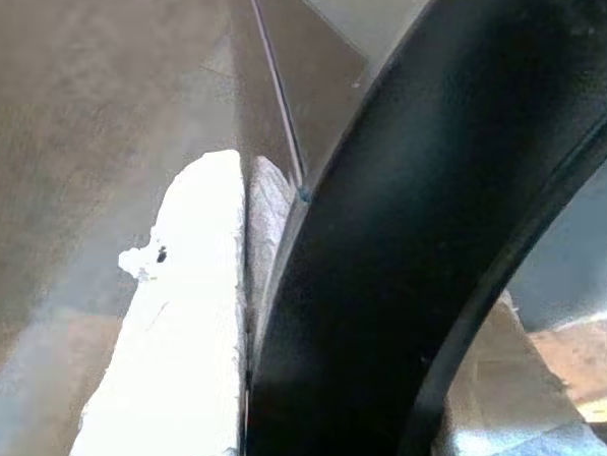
- Let me know the depth of the spot at (12, 224).
[A] 75.4 cm
[B] 152.1 cm
[C] 306.6 cm
- A
- What is the distance between the camera and the spot at (27, 223)?
[A] 109.4 cm
[B] 75.6 cm
[C] 52.3 cm
- B
- What's the camera's distance to the spot at (14, 274)?
[A] 40.4 cm
[B] 149.0 cm
[C] 77.6 cm
[D] 286.2 cm
- C
- What distance is the spot at (125, 237) from the camera at?
[A] 77.6 cm
[B] 160.5 cm
[C] 332.3 cm
[D] 37.5 cm
- A
- Quick one: depth of the spot at (90, 284)?
[A] 78.8 cm
[B] 43.9 cm
- A
